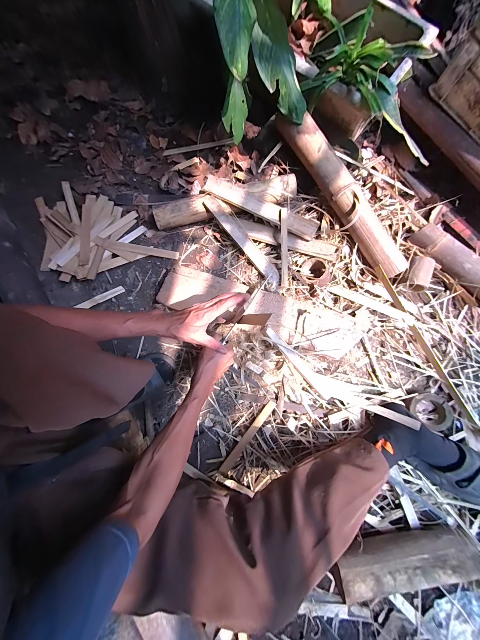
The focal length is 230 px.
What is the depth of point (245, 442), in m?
0.581
